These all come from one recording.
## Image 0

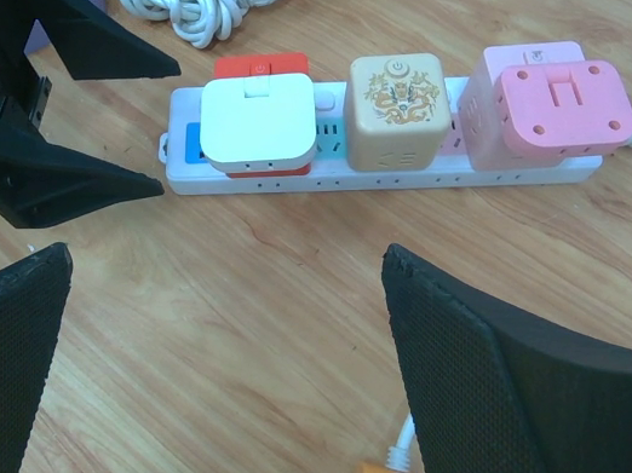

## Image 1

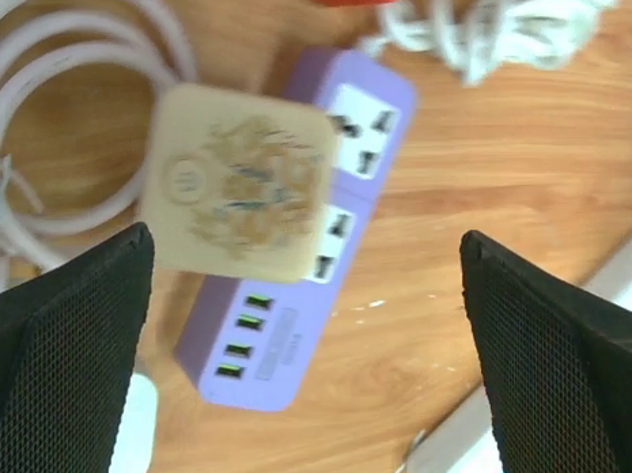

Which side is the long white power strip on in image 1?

right

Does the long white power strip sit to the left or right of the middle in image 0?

left

